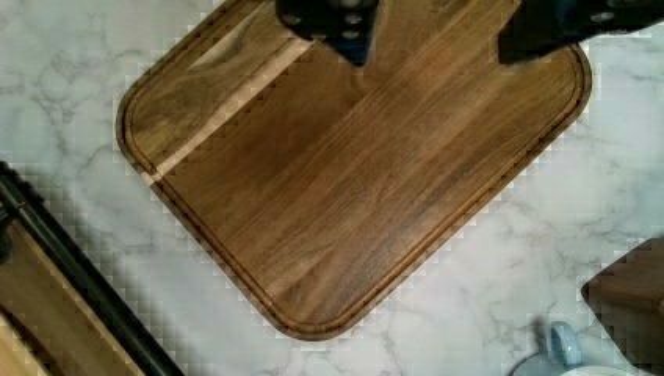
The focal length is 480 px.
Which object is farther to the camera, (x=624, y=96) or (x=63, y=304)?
(x=624, y=96)

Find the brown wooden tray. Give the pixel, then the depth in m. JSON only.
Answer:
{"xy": [353, 179], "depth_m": 0.452}

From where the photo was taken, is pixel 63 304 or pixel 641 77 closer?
pixel 63 304

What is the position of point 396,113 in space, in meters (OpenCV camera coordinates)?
(0.055, -0.066, 0.459)

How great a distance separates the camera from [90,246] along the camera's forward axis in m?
0.46

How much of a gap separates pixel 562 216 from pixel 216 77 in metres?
0.36

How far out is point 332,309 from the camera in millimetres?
437

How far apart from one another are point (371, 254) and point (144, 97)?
0.27m

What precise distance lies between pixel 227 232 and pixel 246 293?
5.9cm

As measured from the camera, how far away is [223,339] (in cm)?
45.0

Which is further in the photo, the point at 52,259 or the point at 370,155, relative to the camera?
the point at 370,155

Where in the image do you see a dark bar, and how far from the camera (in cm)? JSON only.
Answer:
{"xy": [79, 274], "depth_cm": 37.1}

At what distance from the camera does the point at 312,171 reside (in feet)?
1.49

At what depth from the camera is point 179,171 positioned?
46.0cm

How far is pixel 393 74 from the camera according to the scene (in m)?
0.46

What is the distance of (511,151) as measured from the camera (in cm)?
45.7

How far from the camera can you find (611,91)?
0.47 m

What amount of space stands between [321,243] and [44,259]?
22.6 cm

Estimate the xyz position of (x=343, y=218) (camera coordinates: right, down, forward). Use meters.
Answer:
(0.004, 0.033, 0.448)
